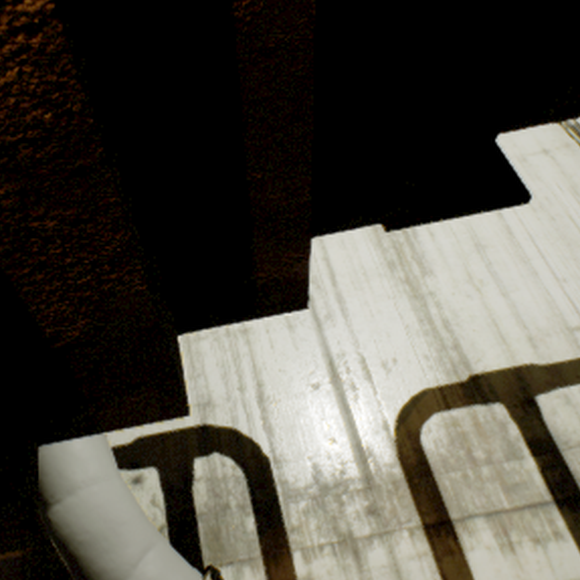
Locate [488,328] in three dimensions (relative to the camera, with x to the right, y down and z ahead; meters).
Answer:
(1.44, 0.25, 5.26)

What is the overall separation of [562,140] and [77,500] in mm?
5263

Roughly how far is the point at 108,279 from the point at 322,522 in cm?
370

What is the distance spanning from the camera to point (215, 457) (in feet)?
15.4

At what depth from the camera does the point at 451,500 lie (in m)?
4.58

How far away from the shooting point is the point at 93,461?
362 centimetres

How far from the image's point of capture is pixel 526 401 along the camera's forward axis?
4.95 metres

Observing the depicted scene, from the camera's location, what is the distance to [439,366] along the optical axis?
16.7 feet

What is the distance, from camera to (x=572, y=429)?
485 centimetres

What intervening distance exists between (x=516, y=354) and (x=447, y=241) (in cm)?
109

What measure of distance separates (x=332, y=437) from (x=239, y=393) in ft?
2.41

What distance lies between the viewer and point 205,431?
15.7 feet

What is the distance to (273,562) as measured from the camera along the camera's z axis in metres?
4.34

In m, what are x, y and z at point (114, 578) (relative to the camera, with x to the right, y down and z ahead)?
(-0.93, 1.47, 3.40)

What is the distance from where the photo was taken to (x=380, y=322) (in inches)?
208

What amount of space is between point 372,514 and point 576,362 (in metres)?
1.88

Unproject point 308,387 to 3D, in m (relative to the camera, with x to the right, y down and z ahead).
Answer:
(0.09, 0.69, 4.99)
